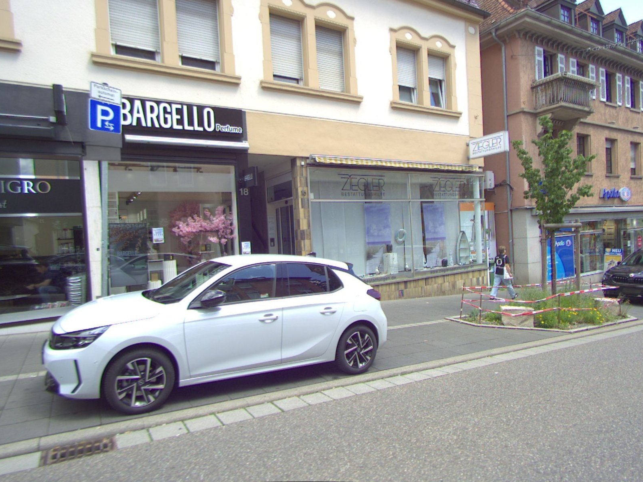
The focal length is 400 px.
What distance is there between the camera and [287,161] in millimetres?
10223

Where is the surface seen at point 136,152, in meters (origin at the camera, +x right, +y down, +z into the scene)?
(-3.75, -1.72, 7.92)

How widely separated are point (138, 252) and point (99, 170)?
1732mm

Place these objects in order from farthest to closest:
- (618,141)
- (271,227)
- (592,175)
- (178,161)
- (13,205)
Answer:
(618,141)
(592,175)
(271,227)
(178,161)
(13,205)

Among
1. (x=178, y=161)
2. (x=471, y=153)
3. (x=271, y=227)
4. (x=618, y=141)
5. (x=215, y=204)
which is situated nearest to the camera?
(x=178, y=161)

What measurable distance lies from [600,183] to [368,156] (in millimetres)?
13526

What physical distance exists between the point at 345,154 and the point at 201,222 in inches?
161

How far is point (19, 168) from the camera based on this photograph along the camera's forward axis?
290 inches

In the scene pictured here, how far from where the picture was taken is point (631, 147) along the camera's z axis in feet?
66.6

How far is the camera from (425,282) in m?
12.3

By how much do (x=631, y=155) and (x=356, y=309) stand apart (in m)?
22.1

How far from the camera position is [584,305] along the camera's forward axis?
28.8 ft

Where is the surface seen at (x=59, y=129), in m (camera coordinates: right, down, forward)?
(-4.82, -1.96, 7.13)

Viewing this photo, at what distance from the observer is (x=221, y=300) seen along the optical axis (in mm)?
4039

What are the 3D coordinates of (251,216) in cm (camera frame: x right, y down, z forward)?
(-220, -73, 1235)

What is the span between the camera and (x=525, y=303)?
27.4 feet

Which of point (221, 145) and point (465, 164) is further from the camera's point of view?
point (465, 164)

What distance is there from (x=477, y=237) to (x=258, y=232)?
24.7 feet

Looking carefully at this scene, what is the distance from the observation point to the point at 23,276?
903 centimetres

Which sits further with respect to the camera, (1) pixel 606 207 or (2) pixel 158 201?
(1) pixel 606 207

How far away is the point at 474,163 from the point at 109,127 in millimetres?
11248

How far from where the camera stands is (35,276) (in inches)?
360
